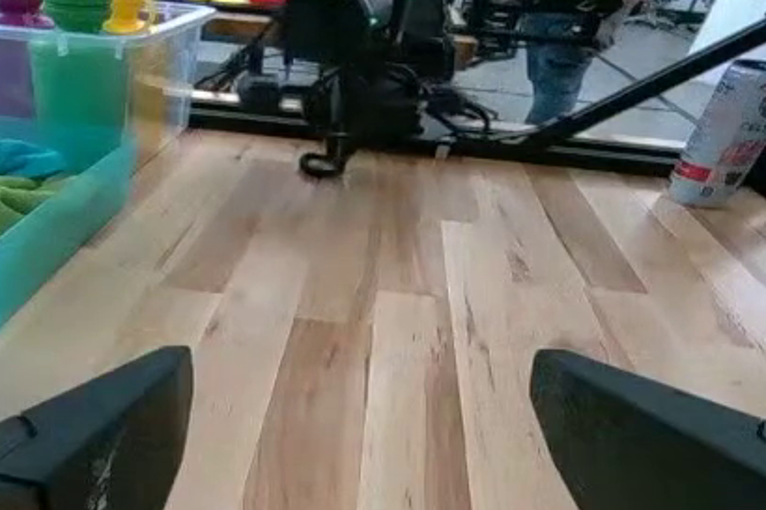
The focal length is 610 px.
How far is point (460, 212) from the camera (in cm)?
61.6
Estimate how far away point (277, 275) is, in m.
0.471
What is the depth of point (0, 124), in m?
0.557
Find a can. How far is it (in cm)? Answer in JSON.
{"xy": [761, 85], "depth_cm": 63.2}
